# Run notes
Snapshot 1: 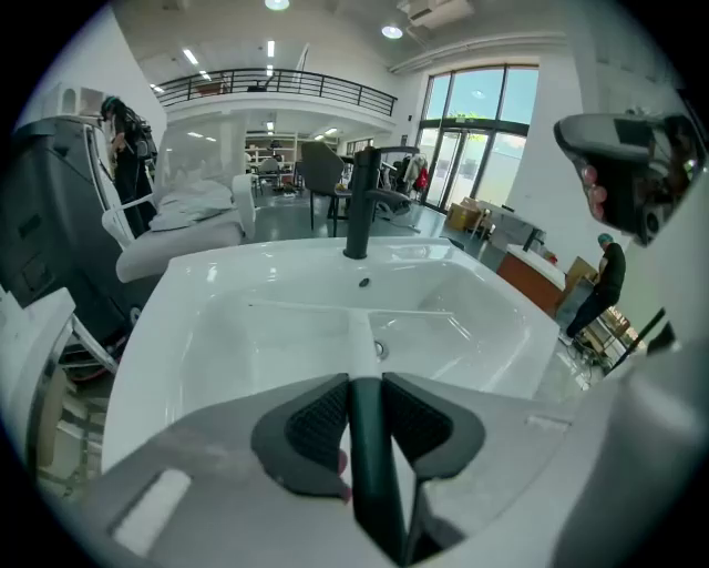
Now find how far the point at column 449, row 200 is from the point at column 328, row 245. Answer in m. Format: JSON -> {"estimate_m": 4.746}
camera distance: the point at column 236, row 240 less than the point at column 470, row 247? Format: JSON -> {"estimate": true}
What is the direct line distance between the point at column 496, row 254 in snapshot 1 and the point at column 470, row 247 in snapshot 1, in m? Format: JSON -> {"estimate_m": 0.599}
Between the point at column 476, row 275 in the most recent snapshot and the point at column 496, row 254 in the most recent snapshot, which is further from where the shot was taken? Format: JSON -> {"estimate": "point at column 496, row 254 in the most recent snapshot"}
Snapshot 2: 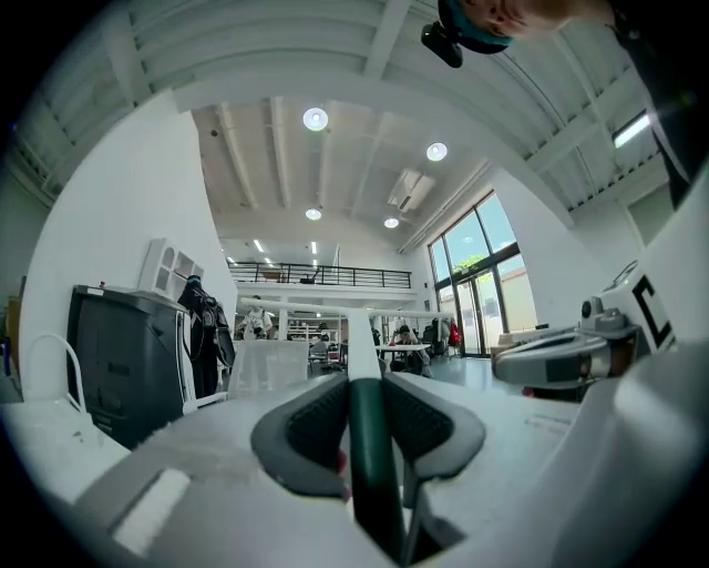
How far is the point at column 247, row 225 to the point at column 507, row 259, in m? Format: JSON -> {"estimate_m": 8.285}
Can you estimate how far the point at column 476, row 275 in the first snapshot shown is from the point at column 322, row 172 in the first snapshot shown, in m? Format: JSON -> {"estimate_m": 1.340}
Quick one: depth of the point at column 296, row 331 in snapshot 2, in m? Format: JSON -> {"estimate_m": 5.791}
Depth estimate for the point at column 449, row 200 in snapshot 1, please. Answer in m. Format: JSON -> {"estimate_m": 3.745}
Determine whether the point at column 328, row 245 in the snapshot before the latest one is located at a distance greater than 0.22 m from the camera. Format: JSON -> {"estimate": true}
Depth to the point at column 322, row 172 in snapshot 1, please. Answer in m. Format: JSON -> {"estimate_m": 1.160}
